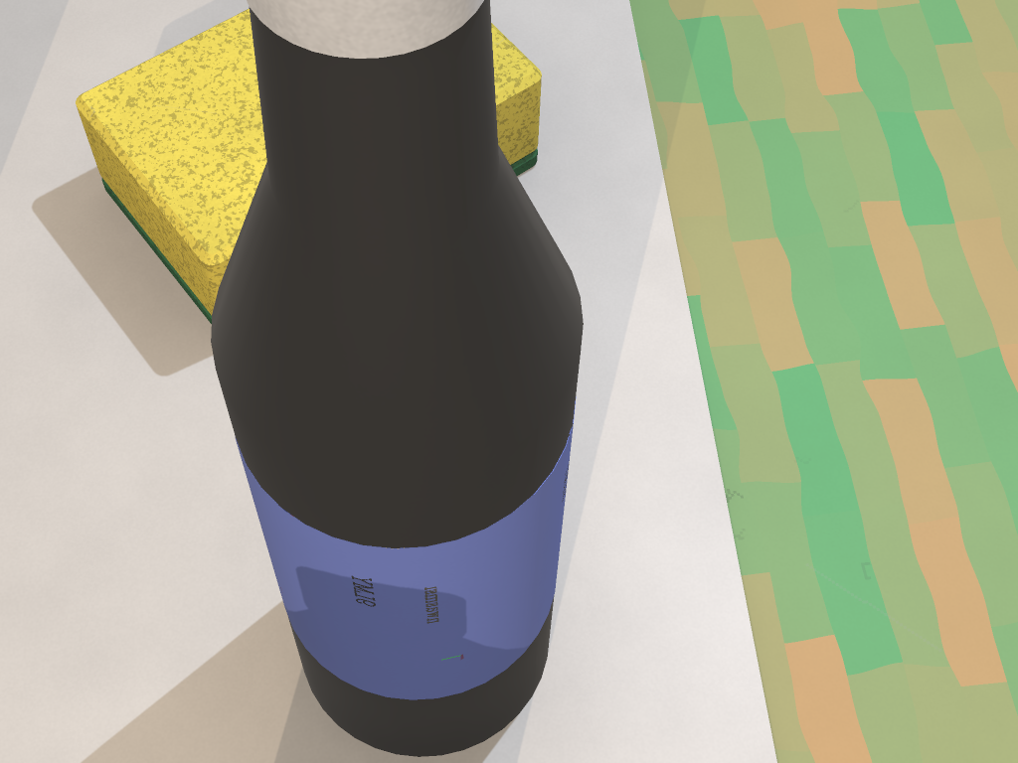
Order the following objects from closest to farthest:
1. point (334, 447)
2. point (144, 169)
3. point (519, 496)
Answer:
point (334, 447) → point (519, 496) → point (144, 169)

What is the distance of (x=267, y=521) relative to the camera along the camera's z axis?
26.3cm

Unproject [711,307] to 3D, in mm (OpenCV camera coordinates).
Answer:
(56, -20, 410)

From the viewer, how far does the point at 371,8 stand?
16.1 cm

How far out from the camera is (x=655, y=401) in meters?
0.393

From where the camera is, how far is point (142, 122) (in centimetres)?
38.9

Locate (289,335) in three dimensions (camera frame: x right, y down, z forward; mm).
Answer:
(-31, -7, 212)

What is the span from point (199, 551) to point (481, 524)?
145mm

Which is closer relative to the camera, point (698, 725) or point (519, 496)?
point (519, 496)

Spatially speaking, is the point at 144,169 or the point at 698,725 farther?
the point at 144,169

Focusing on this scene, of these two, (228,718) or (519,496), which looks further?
(228,718)

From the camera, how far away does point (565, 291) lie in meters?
0.232

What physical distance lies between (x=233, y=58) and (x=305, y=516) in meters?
0.197

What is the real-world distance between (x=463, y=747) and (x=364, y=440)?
14.5 centimetres

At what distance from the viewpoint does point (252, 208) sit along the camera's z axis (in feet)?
0.707

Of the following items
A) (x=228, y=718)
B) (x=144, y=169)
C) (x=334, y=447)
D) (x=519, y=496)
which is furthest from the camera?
(x=144, y=169)

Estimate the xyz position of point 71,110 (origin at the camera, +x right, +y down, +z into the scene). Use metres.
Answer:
(-0.130, -0.080, 0.441)

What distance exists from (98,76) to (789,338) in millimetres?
220

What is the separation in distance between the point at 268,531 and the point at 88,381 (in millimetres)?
144

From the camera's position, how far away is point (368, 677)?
301mm

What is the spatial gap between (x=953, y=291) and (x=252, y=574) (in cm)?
20.7

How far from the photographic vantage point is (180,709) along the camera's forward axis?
34.8 centimetres

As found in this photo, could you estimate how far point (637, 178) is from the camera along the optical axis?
0.432 meters
